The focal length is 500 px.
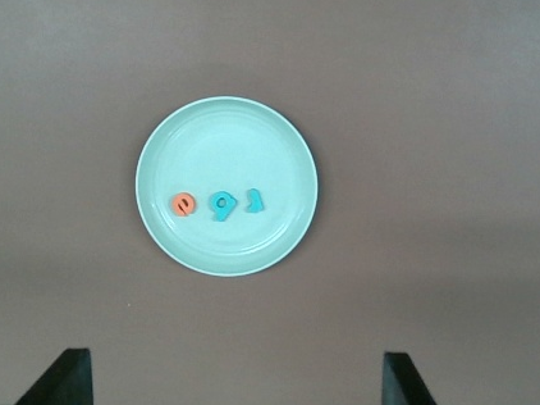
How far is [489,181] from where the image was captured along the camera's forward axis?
0.56 metres

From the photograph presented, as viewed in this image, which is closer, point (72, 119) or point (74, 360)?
point (74, 360)

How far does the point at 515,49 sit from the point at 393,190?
0.659 ft

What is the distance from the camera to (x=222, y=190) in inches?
22.15

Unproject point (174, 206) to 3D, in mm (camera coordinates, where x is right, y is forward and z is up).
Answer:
(-108, 563, -5)

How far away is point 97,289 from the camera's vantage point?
595 mm

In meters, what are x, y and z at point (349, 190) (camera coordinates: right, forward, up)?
(0.091, 0.563, 0.014)

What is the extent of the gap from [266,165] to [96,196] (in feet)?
0.66

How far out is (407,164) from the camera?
0.56 metres

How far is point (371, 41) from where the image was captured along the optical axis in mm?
530

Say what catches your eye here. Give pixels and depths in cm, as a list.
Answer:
- green plate (232, 137): 55.0 cm

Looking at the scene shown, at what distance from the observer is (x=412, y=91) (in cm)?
53.9

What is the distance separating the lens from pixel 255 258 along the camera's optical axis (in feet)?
1.86

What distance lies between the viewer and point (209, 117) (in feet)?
1.78

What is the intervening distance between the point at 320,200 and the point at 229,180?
0.11 meters

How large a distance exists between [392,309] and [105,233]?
34.8cm

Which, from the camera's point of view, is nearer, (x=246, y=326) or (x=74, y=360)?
(x=74, y=360)

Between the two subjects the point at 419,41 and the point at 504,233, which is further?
the point at 504,233
